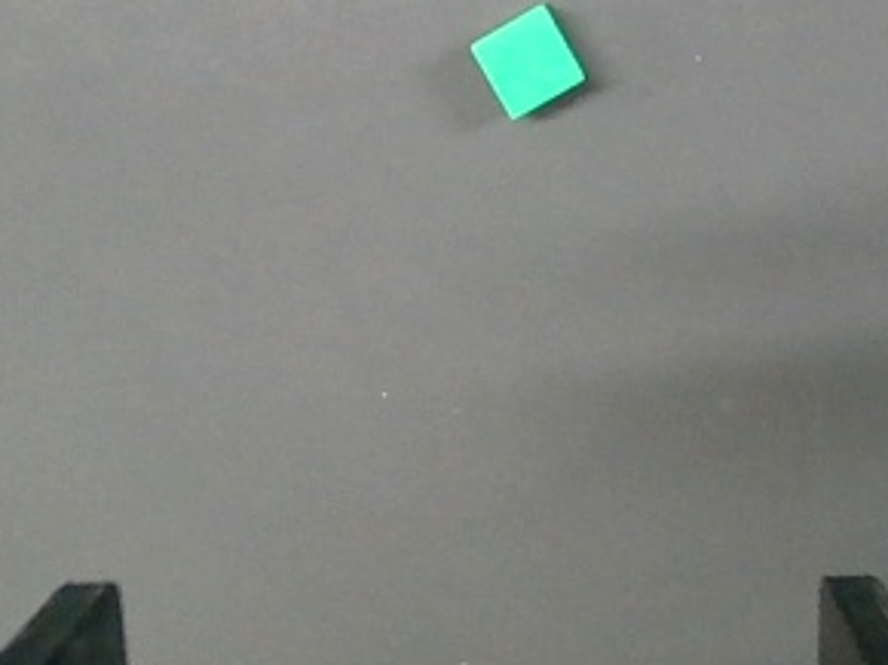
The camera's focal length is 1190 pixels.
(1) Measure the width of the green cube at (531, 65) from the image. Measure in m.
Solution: 0.038
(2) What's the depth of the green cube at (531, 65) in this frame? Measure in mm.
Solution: 505
